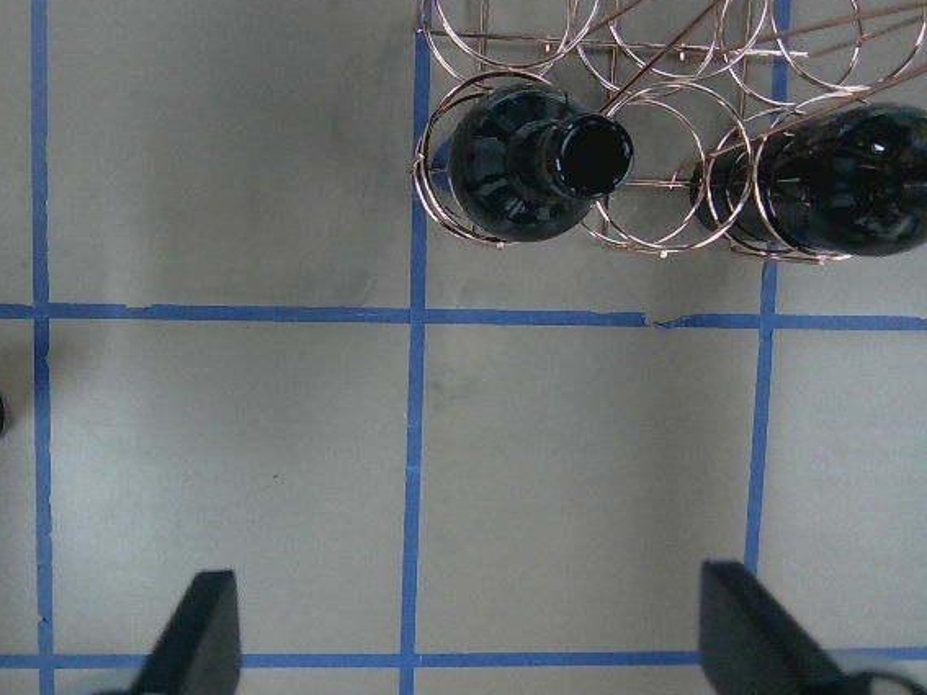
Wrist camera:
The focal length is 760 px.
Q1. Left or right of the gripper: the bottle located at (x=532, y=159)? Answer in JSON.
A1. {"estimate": "right"}

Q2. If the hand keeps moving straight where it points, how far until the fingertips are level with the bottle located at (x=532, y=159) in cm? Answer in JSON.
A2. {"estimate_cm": 12.7}

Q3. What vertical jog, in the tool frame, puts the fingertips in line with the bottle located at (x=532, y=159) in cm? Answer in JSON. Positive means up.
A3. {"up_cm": 10.0}

